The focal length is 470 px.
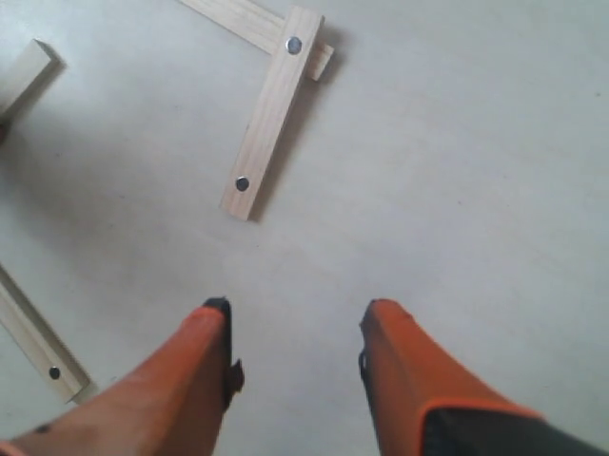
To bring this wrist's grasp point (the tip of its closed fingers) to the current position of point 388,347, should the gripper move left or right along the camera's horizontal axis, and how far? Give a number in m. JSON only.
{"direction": "right", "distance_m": 0.018}

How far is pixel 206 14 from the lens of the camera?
0.814 ft

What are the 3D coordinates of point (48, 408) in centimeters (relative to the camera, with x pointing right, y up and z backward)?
(-15.5, -12.2, -28.8)

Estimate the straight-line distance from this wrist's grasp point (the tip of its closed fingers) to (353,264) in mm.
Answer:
127

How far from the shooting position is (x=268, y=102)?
0.24 m

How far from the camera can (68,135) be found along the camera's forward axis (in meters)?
0.28

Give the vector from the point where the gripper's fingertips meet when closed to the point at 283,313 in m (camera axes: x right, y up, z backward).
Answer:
(-0.010, -0.025, -0.133)

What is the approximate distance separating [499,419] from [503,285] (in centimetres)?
17.4

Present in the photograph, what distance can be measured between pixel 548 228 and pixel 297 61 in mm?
145

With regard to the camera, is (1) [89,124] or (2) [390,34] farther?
(1) [89,124]

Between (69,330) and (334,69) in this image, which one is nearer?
(334,69)

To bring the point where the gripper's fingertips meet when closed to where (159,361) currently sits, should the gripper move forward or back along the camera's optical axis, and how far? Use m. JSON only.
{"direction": "back", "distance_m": 0.035}

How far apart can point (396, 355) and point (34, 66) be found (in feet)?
0.91

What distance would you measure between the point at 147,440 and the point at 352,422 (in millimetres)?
210

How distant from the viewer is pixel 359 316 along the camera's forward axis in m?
0.24

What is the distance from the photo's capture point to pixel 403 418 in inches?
3.39

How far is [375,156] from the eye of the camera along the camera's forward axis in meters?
0.24

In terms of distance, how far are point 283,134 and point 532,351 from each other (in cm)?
16.3

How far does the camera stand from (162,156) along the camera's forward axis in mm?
264

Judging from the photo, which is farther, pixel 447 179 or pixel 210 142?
pixel 210 142

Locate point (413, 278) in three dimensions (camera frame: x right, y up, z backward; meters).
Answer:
(0.056, -0.036, -0.238)

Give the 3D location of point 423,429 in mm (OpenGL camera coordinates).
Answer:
(19, -34, -74)

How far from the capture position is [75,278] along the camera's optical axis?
0.28m

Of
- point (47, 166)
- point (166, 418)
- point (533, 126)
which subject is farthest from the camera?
point (47, 166)

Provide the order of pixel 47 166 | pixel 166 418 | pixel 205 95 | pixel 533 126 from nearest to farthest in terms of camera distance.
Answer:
pixel 166 418
pixel 533 126
pixel 205 95
pixel 47 166

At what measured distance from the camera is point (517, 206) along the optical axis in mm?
225

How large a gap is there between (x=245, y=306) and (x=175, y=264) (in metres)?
0.05
